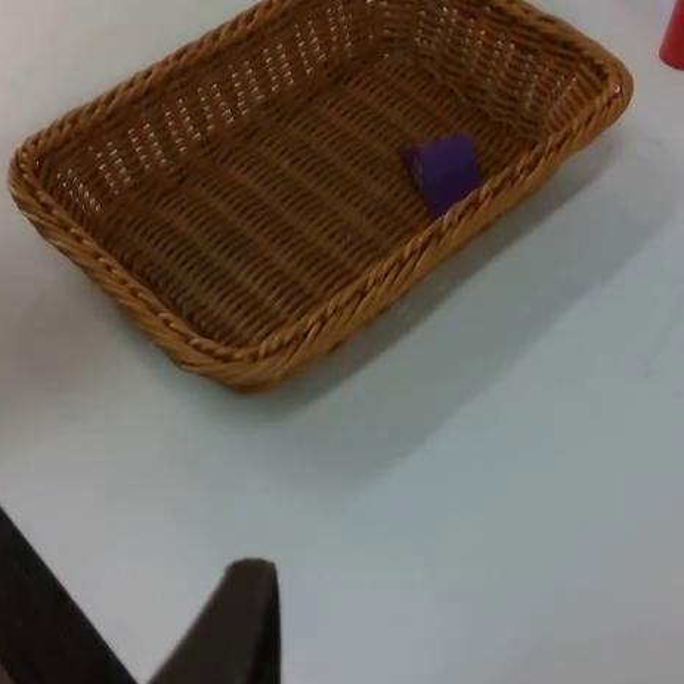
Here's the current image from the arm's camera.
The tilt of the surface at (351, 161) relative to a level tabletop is 0°.
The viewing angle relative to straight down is 36°.
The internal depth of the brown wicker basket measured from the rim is 56 millimeters.
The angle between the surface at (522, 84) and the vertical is 16°.
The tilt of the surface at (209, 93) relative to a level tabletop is 76°.
